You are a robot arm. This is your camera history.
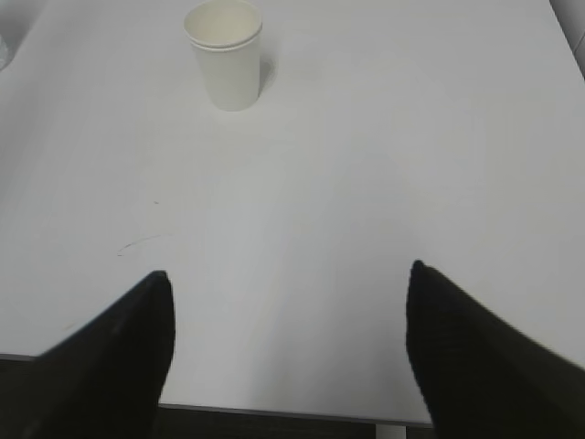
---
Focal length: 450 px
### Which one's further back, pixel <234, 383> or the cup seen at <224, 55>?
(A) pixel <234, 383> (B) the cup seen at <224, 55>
(B)

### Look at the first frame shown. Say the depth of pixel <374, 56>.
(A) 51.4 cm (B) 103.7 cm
(A)

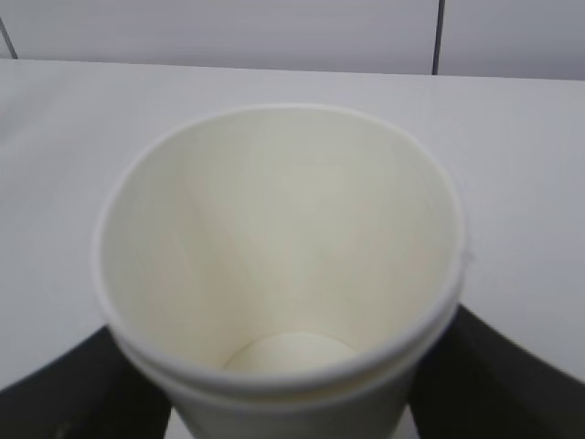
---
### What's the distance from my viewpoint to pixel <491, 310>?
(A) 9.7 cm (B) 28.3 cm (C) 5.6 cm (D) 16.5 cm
(D)

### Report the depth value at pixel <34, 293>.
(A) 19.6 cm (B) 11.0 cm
(A)

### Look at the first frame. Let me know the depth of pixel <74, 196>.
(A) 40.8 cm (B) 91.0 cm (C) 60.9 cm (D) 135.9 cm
(A)

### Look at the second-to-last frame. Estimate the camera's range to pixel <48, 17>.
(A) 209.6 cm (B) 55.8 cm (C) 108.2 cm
(B)

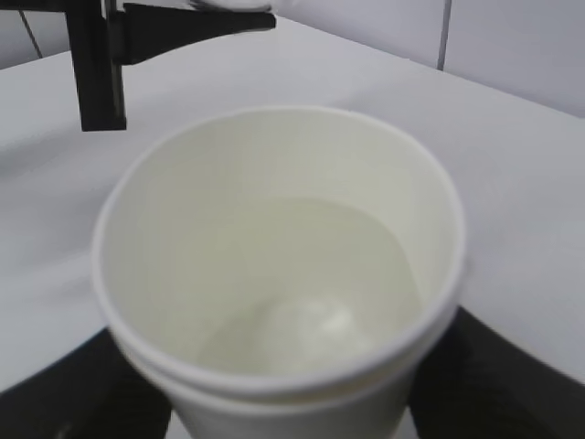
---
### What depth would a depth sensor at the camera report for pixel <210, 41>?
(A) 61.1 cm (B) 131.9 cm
(A)

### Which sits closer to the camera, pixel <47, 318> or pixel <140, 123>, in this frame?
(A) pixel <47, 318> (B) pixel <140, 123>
(A)

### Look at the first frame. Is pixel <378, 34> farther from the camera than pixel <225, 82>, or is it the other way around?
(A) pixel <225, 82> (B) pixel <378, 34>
(B)

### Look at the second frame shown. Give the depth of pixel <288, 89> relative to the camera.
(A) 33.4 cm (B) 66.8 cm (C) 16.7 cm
(A)

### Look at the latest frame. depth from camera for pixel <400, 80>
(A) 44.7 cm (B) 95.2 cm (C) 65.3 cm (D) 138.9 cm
(A)

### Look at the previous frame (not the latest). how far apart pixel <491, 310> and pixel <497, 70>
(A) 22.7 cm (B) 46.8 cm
(A)

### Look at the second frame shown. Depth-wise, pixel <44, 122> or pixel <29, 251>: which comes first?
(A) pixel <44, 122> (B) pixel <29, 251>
(B)

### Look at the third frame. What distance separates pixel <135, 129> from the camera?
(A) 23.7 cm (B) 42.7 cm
(B)

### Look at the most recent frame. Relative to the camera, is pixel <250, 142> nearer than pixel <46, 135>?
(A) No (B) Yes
(B)

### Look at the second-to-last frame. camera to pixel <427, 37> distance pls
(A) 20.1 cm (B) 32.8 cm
(B)

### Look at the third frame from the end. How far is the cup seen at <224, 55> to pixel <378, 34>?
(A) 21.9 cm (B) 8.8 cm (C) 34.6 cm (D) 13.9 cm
(A)

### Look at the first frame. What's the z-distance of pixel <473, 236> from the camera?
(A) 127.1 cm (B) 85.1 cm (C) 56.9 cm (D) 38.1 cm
(D)

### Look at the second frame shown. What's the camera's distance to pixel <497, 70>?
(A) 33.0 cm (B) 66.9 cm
(A)

